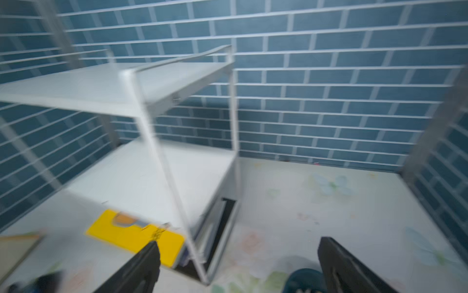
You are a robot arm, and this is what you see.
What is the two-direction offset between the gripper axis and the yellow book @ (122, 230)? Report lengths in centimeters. left by 23.1 cm / down by 19.2 cm
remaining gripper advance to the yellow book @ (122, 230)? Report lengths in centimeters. 16.6 cm
